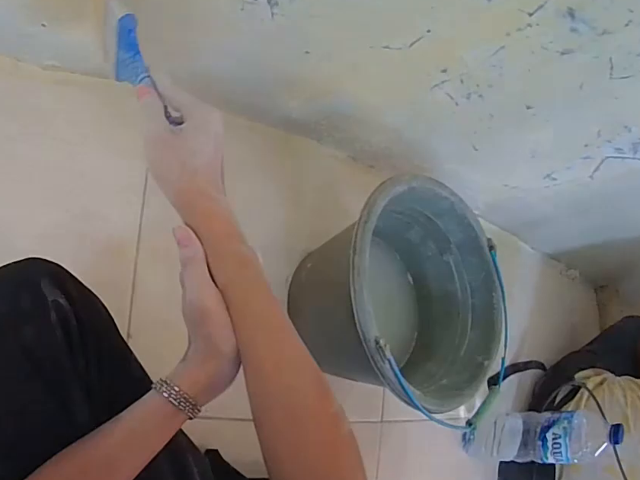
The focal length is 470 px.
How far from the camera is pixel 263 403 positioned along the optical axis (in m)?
0.299

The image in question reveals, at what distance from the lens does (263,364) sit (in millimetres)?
301

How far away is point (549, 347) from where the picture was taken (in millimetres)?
1027

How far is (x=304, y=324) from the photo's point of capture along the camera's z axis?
60.6cm

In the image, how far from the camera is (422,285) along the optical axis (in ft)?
2.251

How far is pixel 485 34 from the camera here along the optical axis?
0.485m

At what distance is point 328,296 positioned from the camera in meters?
0.605

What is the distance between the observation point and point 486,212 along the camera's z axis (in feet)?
3.099

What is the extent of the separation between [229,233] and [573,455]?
0.649 meters

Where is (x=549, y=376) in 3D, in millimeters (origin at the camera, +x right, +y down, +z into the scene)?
(569, 295, 992)

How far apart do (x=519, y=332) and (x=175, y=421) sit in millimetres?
890

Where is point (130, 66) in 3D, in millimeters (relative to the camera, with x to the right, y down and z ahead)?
(-154, -155, 365)

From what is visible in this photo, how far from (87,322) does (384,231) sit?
0.475 m

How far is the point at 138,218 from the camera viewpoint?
529mm

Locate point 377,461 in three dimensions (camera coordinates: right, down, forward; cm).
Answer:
(10.5, 33.2, 66.9)
